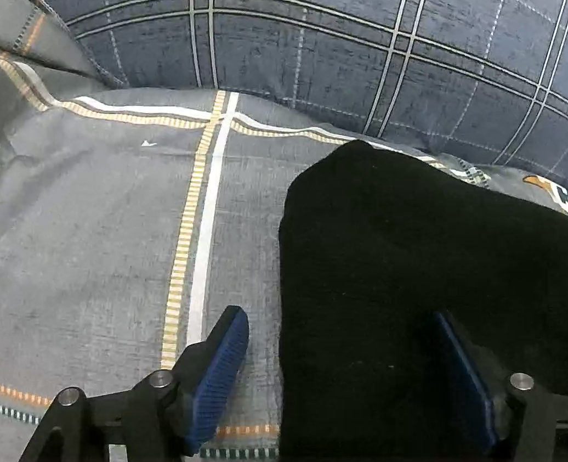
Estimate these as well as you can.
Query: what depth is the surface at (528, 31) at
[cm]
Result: 20.3 cm
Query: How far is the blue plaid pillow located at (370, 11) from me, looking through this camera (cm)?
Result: 20.9 cm
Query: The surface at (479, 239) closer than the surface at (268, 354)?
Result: yes
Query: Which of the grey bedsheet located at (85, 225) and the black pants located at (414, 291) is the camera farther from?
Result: the grey bedsheet
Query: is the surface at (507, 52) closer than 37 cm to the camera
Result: yes
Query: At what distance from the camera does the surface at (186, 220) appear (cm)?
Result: 17.7 cm
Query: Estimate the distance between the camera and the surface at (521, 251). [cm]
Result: 12.0 cm
